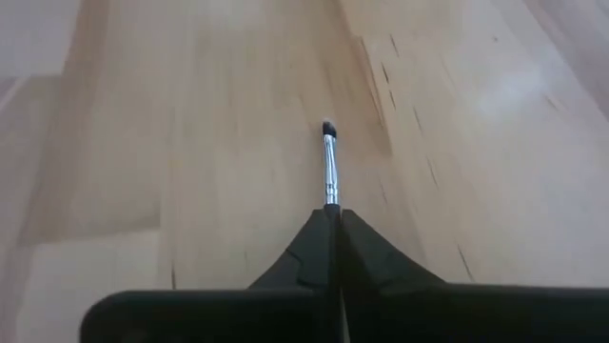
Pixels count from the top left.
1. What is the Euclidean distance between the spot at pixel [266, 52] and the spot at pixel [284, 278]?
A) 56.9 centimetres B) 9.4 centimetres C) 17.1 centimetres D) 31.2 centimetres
B)
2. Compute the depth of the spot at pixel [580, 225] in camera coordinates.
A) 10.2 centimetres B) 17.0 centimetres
A)
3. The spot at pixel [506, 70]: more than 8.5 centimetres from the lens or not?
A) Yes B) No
A)
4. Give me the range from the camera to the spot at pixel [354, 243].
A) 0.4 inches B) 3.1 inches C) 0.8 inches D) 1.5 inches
B)
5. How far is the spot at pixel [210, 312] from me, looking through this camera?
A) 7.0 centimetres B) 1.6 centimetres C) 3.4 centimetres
C)
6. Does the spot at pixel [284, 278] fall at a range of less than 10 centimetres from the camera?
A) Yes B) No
A)
